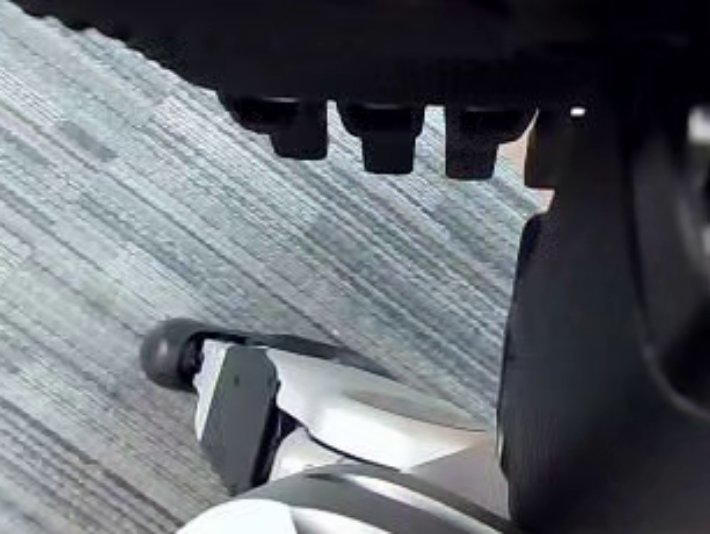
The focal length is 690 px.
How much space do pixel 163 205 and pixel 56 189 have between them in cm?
8.2

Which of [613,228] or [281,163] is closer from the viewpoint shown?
[613,228]

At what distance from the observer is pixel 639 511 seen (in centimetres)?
6.6

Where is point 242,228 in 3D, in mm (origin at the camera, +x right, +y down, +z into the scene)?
(-92, -32, 590)

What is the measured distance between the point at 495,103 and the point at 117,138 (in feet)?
1.861

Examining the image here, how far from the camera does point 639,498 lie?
6.3 cm

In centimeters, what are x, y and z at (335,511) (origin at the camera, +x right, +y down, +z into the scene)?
(-0.2, 3.3, 9.5)

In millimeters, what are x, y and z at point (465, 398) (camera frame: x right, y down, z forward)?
(94, 111, 581)

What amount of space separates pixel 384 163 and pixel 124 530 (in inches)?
20.38

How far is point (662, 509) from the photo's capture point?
64mm

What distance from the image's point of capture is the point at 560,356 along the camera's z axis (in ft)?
0.215

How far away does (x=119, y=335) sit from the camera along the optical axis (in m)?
0.578

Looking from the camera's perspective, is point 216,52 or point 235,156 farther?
point 235,156

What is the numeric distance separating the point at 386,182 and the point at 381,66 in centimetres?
53.6

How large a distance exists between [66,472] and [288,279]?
8.75 inches

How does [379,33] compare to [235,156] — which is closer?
[379,33]

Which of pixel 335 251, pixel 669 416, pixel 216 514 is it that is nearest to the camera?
pixel 669 416

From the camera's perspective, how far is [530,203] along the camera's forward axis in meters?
0.599

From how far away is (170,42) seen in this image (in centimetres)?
6.5

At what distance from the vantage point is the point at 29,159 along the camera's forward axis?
590 mm

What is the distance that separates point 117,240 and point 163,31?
1.815 feet

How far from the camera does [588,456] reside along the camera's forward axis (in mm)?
64

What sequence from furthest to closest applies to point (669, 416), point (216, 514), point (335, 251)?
point (335, 251) → point (216, 514) → point (669, 416)
